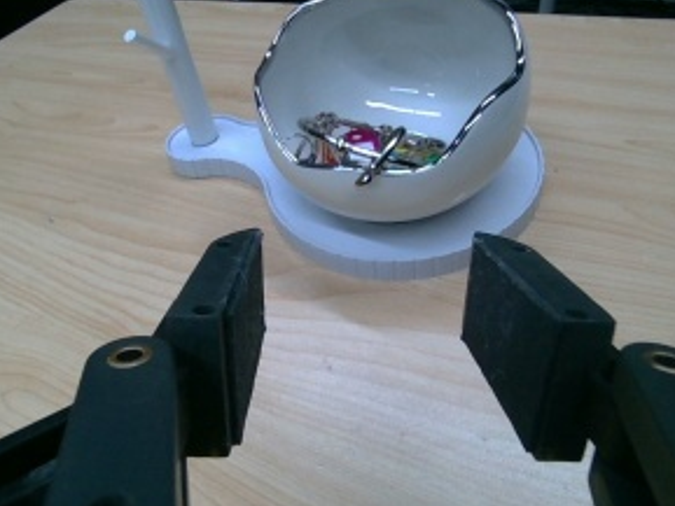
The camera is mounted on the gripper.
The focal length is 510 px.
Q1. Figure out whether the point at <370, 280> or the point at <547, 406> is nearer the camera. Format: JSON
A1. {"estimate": "point at <547, 406>"}

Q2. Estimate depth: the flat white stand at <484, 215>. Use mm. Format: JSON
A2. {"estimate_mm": 273}

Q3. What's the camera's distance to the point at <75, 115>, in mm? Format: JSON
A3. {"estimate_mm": 445}

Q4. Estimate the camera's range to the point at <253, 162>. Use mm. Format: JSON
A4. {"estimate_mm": 334}

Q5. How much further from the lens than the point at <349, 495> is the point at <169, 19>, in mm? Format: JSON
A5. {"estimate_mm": 97}

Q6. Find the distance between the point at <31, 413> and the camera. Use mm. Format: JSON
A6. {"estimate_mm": 245}

